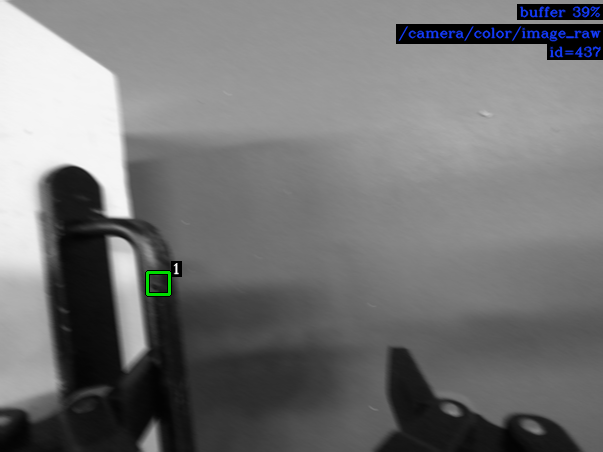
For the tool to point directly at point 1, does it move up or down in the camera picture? up
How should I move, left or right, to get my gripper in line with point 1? left
